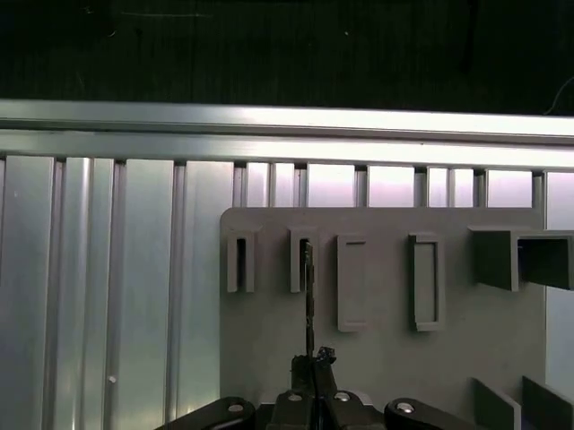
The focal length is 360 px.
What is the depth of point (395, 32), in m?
1.053
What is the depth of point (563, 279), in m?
0.194
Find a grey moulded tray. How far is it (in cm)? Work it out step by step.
Location: (411, 313)
Edges: (221, 318), (544, 318)
Apparent size = 544 - 221 = 323 px
Real size: about 20.8 cm
Distance from the camera = focal length * real size / apparent size = 360 * 20.8 / 323 = 23.2 cm
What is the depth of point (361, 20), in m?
1.054
